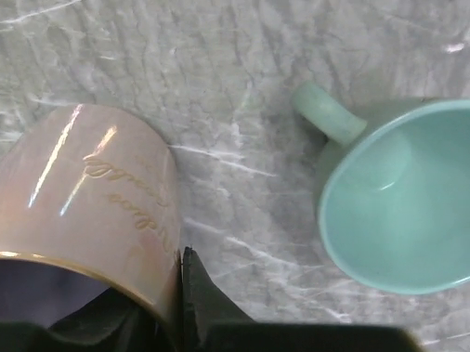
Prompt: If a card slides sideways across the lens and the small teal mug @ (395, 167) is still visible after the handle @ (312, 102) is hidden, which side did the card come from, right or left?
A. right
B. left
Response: B

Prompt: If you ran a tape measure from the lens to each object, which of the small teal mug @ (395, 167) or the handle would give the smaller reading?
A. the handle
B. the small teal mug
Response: A

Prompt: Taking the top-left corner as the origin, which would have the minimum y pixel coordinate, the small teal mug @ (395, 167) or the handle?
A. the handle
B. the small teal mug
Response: A

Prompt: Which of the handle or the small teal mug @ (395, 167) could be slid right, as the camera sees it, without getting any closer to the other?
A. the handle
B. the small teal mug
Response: B

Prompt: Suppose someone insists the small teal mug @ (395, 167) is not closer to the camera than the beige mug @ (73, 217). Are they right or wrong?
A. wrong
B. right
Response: B

